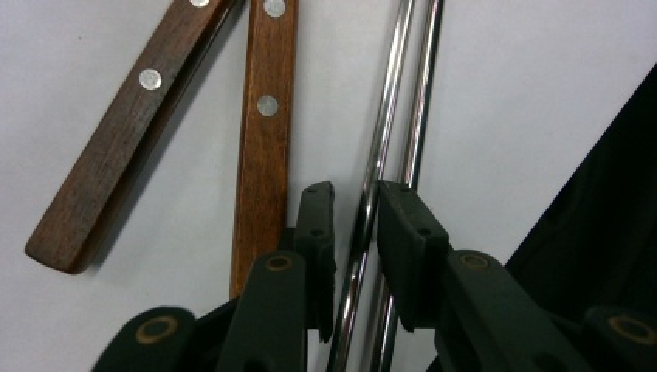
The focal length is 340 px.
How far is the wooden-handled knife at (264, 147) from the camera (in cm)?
9.4
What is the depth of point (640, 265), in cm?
17.2
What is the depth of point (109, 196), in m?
0.097
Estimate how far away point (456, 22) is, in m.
0.111
